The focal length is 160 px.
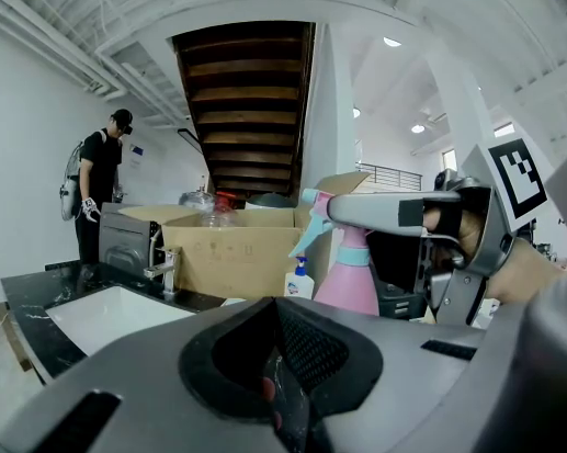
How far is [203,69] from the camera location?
111.6cm

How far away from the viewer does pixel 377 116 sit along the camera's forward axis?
245.8 centimetres

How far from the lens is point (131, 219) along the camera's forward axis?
74.7 cm

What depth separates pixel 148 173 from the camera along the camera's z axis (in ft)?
7.53

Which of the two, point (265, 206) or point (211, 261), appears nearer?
point (211, 261)

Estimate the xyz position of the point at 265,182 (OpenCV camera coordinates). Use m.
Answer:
(-0.277, -0.702, 2.567)

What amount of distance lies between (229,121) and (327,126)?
4.074 feet

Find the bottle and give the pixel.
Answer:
(351,276)

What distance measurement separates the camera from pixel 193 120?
1546mm

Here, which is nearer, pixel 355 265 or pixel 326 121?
pixel 355 265

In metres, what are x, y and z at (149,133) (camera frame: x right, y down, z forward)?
(-2.271, -1.584, 2.066)

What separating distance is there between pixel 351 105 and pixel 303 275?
35.09 inches

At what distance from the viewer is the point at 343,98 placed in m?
0.74

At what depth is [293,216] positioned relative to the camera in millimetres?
1036

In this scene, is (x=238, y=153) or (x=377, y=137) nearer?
(x=238, y=153)

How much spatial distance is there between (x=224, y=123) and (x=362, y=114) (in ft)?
7.91

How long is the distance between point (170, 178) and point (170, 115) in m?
1.33

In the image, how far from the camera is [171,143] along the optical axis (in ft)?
8.66
